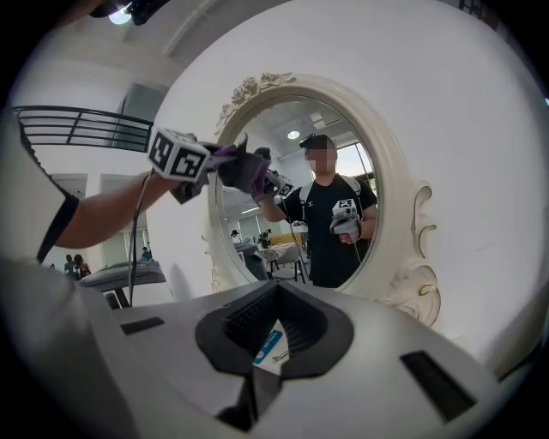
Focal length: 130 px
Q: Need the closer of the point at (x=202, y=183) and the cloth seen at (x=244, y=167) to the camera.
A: point at (x=202, y=183)
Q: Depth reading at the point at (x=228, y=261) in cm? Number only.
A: 38.5
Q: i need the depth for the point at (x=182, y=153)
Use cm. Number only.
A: 16.0
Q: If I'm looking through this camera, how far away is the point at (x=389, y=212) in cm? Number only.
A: 16.5
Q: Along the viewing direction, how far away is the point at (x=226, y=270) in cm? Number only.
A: 37.7
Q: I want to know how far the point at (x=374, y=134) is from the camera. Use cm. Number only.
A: 16.5
